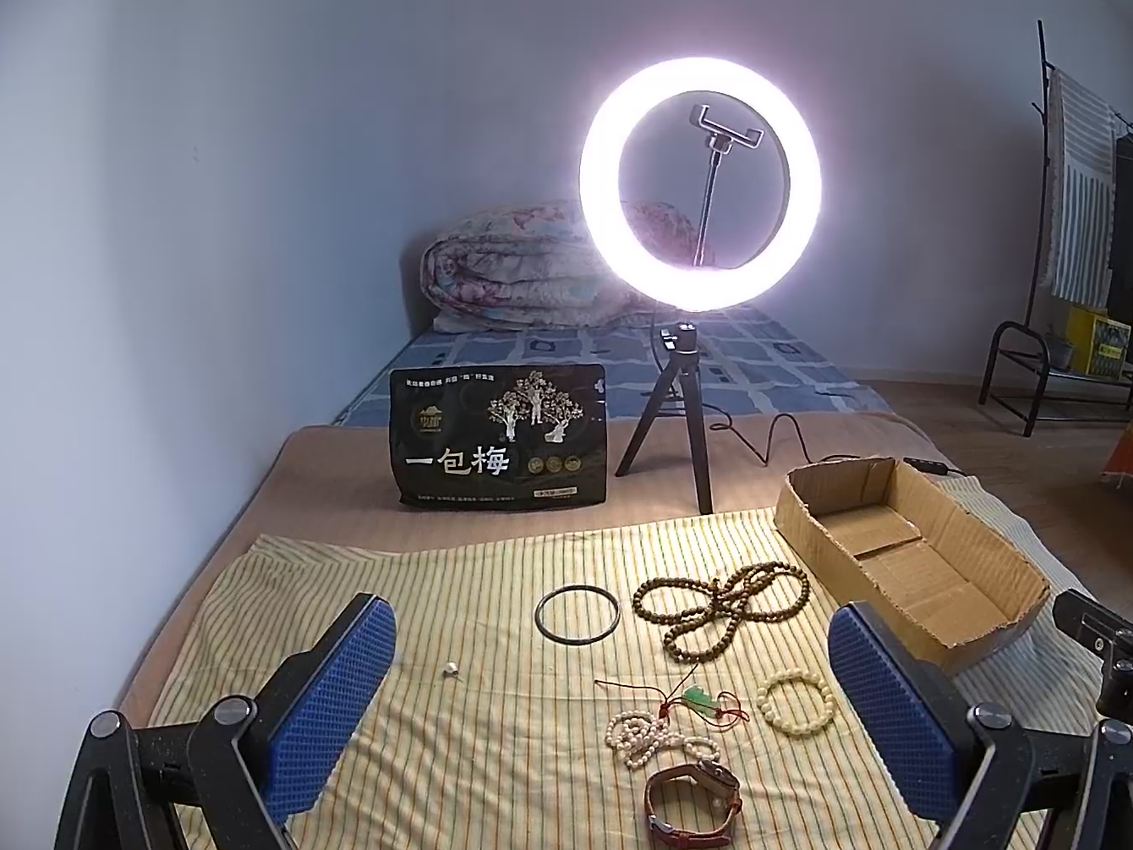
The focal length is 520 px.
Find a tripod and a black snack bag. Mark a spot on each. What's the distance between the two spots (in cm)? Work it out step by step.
Tripod: pixel (682, 345), depth ≈ 53.8 cm
Black snack bag: pixel (476, 436), depth ≈ 54.3 cm
Offset across the image ≈ 23.8 cm
Depth offset = 54.3 − 53.8 = 0.5 cm
Distance = √(offset across the image² + depth offset²) = √(23.8² + 0.5²) = 23.8 cm
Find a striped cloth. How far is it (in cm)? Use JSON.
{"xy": [476, 819], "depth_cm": 25.9}
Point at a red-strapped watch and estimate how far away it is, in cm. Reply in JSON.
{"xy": [711, 776], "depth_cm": 27.0}
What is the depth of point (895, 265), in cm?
176.7
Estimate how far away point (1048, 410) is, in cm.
170.8
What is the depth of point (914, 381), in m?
2.003
